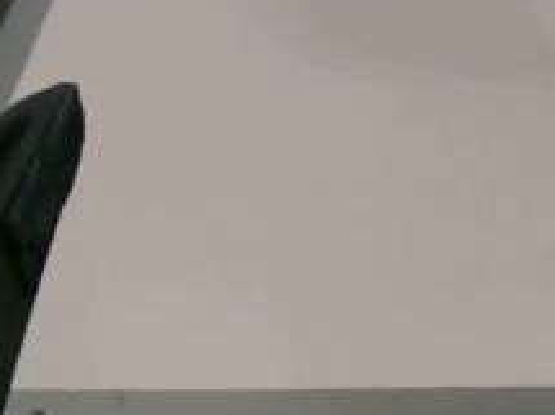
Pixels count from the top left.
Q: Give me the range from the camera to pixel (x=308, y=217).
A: 384mm.
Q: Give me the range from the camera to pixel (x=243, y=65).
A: 459mm.
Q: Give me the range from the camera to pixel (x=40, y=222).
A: 111mm.
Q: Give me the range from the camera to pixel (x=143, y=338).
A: 345mm.
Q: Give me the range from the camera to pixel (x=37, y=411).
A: 343mm.
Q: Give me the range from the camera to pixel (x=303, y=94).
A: 441mm.
